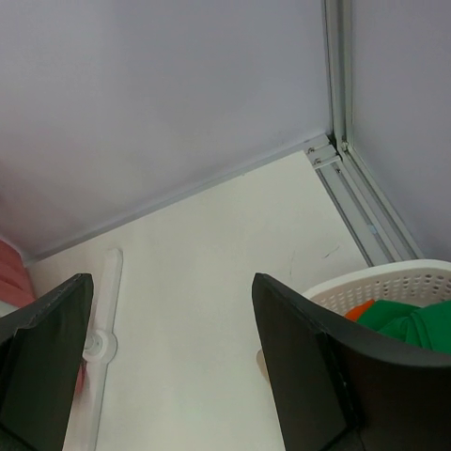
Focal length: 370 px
Operator: Determine how far the end effector tips are from the white basket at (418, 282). Tell me briefly.
Robot: 0.435 m in a straight line.
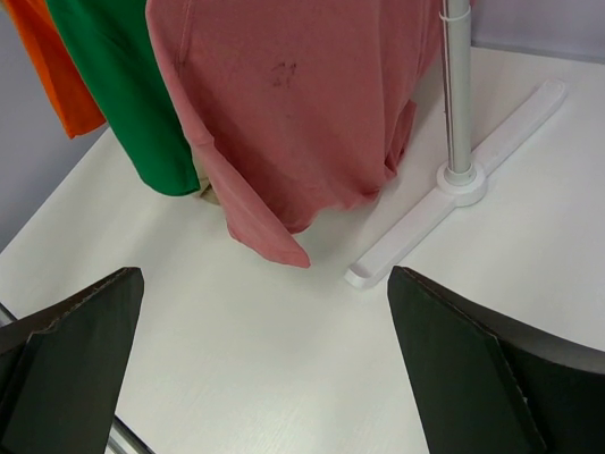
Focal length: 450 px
Operator: Determine how far the end effector tips are from the pink t-shirt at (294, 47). Tell me briefly.
Robot: 0.249 m in a straight line.
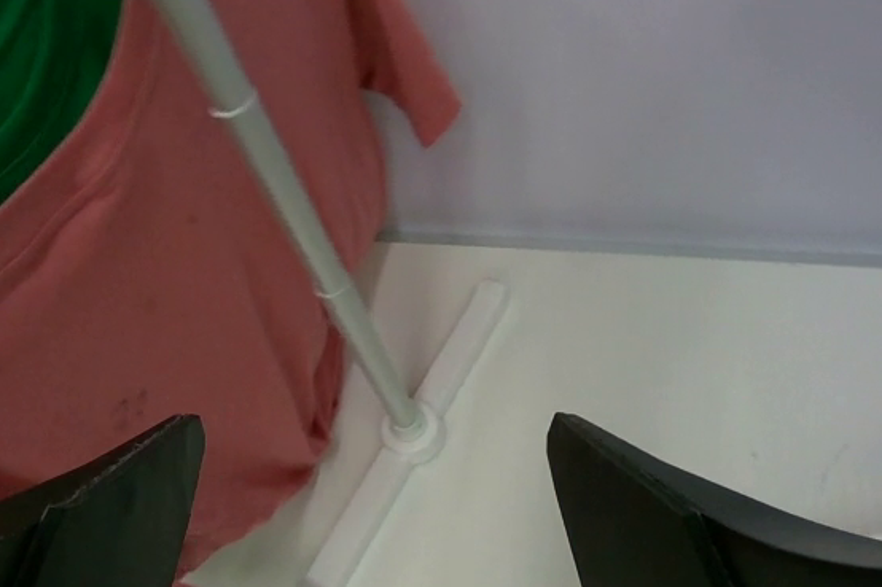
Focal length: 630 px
Operator: Determine how far the end effector tips are from the pink t-shirt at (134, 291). Tell me briefly.
Robot: 0.236 m in a straight line.
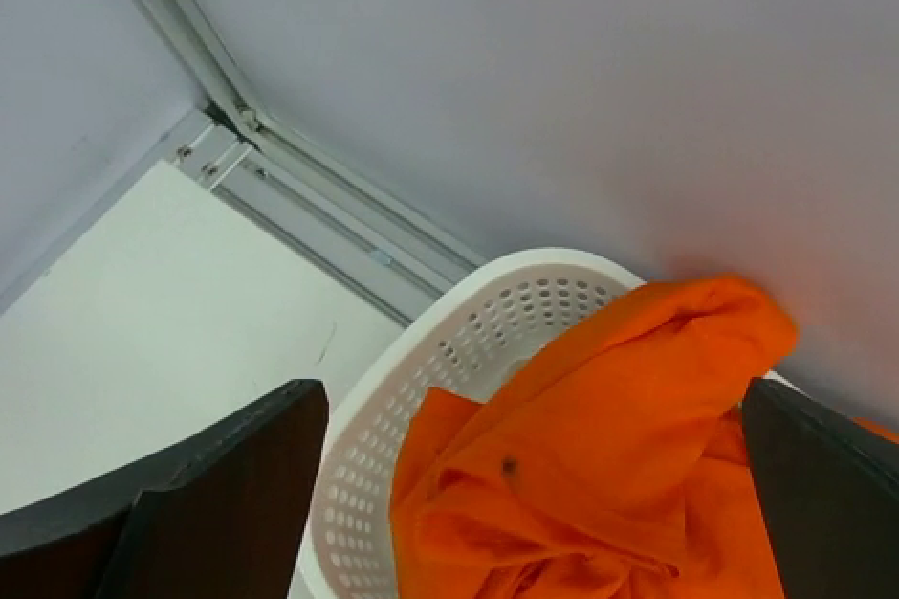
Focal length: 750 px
Operator: Determine how far the end effector tips are from the white basket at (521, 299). Tell me briefly.
Robot: 0.304 m in a straight line.
